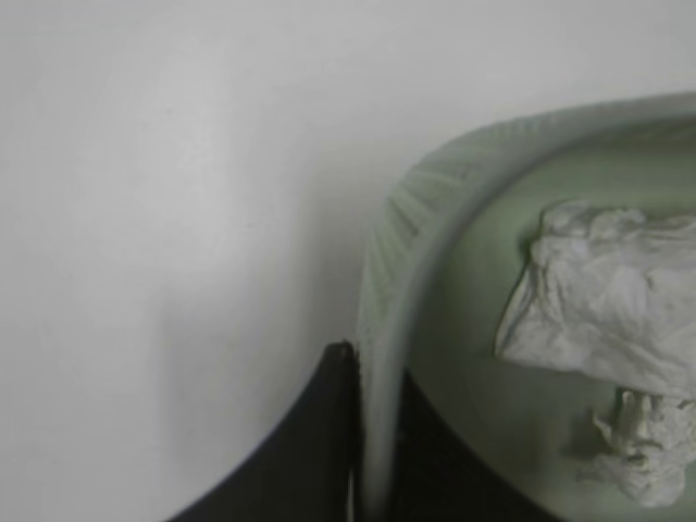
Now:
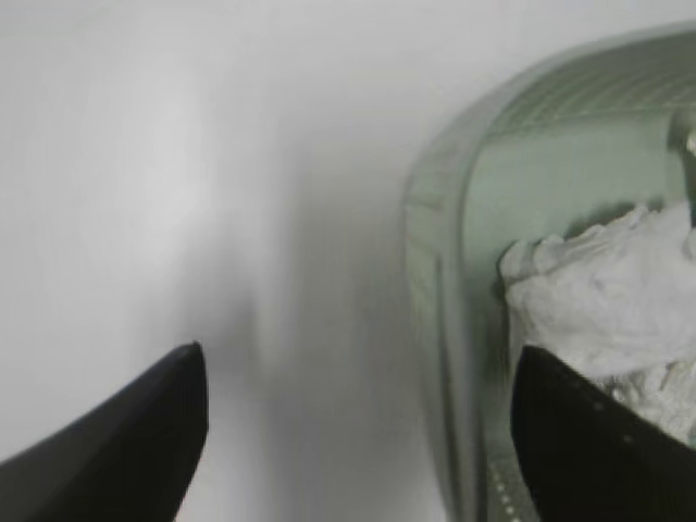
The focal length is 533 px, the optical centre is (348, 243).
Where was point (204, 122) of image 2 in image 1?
out of view
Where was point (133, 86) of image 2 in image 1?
out of view
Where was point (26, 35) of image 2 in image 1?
out of view
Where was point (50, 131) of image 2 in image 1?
out of view
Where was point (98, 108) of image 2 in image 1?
out of view
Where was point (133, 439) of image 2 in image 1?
on the gripper
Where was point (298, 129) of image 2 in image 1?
out of view
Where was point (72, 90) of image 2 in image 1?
out of view
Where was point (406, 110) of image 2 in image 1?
out of view
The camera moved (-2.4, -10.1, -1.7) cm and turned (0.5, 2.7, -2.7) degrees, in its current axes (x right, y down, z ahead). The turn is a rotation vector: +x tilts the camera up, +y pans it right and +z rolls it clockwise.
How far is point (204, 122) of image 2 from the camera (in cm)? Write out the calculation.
Match in image 1: out of view, so can't triangulate
Depth ~ 18.1 cm
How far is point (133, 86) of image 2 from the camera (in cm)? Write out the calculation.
Match in image 1: out of view, so can't triangulate
Depth ~ 17.6 cm
